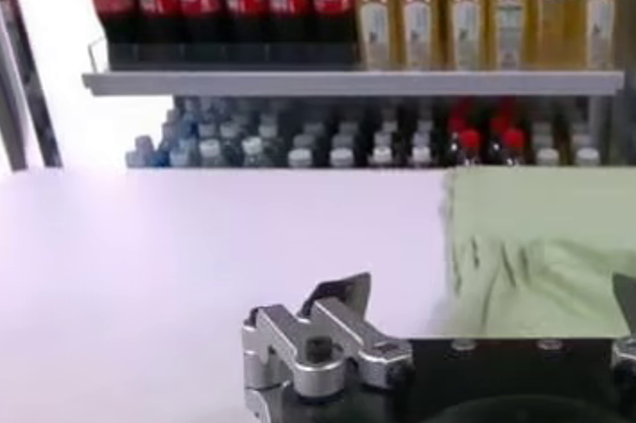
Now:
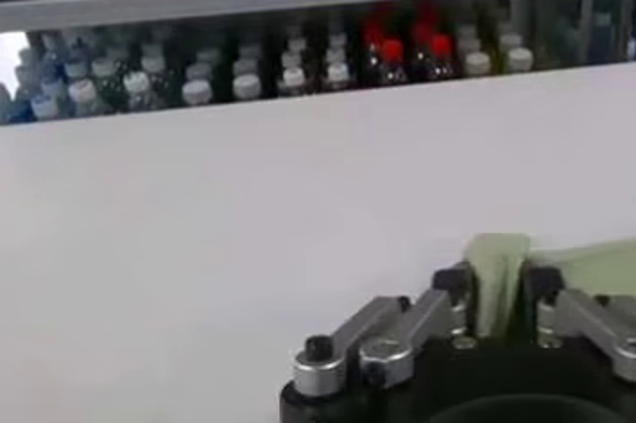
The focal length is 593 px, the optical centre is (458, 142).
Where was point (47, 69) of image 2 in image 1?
[185, 127]
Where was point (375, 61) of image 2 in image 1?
[455, 147]
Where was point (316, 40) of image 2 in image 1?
[406, 124]
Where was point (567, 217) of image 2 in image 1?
[558, 272]
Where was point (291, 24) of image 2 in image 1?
[387, 108]
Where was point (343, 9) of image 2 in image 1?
[433, 100]
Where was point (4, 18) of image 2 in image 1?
[163, 84]
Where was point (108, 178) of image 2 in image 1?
[228, 205]
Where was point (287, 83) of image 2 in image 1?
[376, 159]
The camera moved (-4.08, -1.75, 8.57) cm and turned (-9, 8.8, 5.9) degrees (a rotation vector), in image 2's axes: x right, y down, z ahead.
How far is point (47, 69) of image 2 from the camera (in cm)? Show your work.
Match in image 1: (185, 127)
Lens distortion: small
Without the rotation = (185, 127) rotated by (9, -8.8, -5.9) degrees = (55, 63)
Parallax in x = 55 - 47 = 8 px, too small to triangulate
Depth by eye ~ 96.3 cm
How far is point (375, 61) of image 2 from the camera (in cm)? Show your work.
Match in image 1: (455, 147)
Lens distortion: small
Without the rotation = (455, 147) rotated by (9, -8.8, -5.9) degrees = (358, 58)
Parallax in x = 358 - 375 = -17 px
Pixels from centre = 358 - 458 = -100 px
Depth = (focal length * move right - pixels from centre * move ahead) / parallax = (593 * (-4.08) - (-100) * 8.57) / (-17) = (-2419.44 - (-857)) / (-17) = -1562.44 / (-17) = 91.9 cm
